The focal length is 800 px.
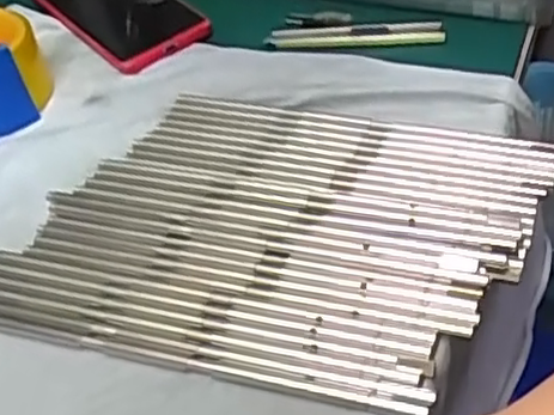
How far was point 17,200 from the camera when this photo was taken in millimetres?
513

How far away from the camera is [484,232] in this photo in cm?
41.9

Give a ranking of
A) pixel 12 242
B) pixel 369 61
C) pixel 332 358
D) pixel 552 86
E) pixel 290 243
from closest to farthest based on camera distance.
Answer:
pixel 332 358
pixel 290 243
pixel 12 242
pixel 369 61
pixel 552 86

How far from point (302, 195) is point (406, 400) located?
0.143 metres

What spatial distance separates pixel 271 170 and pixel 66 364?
0.513ft

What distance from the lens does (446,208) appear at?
441mm

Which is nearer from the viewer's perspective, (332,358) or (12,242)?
(332,358)

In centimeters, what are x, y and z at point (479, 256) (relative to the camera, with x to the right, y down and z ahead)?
(10.6, 2.6, 41.0)

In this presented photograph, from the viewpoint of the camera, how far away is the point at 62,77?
1.948ft

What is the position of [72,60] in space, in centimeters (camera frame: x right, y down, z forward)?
(-14.3, -10.5, 60.7)

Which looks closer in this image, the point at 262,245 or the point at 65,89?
the point at 262,245

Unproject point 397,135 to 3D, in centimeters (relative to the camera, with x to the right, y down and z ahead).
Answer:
(7.6, -4.5, 50.0)

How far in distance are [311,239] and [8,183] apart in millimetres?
204

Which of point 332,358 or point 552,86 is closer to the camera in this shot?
point 332,358

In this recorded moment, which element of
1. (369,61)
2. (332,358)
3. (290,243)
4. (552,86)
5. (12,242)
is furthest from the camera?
(552,86)

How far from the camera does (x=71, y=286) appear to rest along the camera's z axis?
17.92 inches

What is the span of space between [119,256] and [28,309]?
53 millimetres

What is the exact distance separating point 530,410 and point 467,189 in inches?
5.92

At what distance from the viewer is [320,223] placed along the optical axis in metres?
0.447

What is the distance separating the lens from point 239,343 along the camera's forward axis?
0.410 m

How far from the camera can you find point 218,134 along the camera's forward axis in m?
0.515

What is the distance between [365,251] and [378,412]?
0.091 m

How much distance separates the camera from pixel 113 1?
0.785 meters
